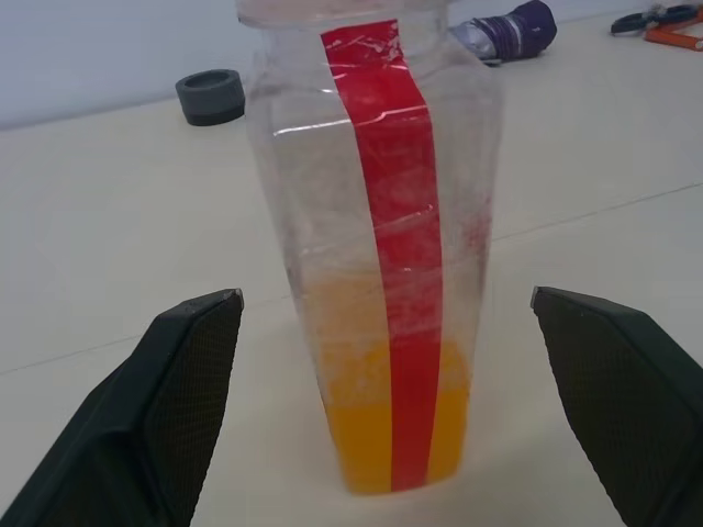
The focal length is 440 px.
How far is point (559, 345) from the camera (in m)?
0.091
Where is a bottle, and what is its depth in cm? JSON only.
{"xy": [379, 236], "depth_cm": 9.2}
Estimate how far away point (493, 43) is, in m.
0.434
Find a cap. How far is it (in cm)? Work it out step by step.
Pixel: (211, 96)
Endpoints: (182, 105), (242, 90)
Apparent size = √((242 − 182)² + (105 − 90)²) = 62 px
True size ≈ 5.8 cm
Distance = focal length × true size / apparent size = 440 × 5.8 / 62 = 41.2 cm
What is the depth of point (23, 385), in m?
0.196
